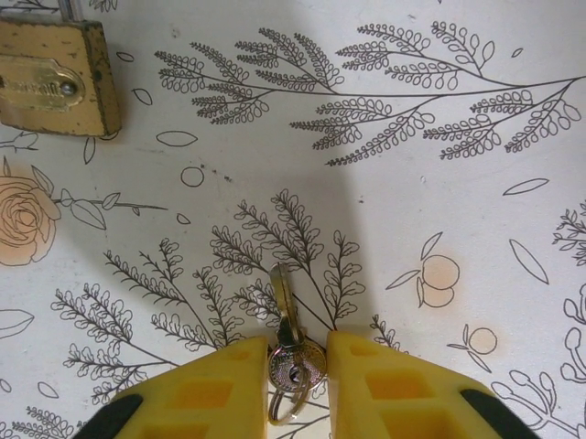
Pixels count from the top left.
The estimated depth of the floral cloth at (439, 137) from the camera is 90 mm.
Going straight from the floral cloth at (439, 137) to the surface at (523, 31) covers 33 mm.
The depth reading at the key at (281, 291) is 94 mm.
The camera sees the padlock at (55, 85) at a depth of 82 mm.
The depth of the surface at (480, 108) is 89 mm.
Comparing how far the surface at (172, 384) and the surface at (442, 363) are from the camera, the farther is the surface at (442, 363).
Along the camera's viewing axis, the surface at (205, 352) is 97 mm out.
